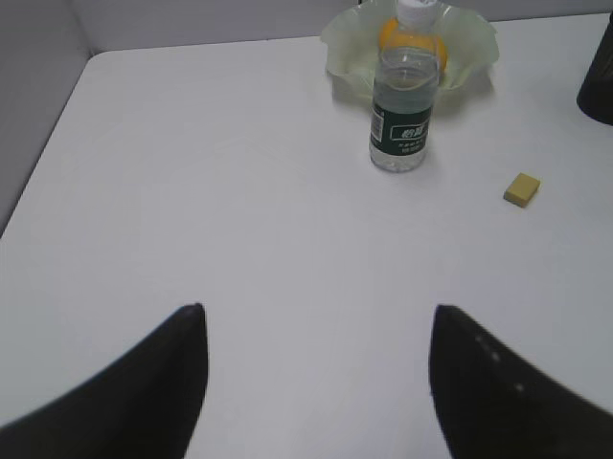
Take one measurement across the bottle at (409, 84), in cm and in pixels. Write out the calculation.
Real span ≈ 5.6 cm
Endpoints: (375, 81), (437, 88)
Apparent span = √((437 - 375)² + (88 - 81)²) = 62 px
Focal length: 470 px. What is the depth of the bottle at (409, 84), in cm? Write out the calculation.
Distance = focal length · real span / apparent span = 470 · 5.6 / 62 = 42.5 cm
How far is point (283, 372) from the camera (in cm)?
35.7
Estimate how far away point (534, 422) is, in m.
0.070
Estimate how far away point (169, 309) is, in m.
0.399
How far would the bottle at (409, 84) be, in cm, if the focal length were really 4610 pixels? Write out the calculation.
Distance = focal length · real span / apparent span = 4610 · 5.6 / 62 = 416.4 cm
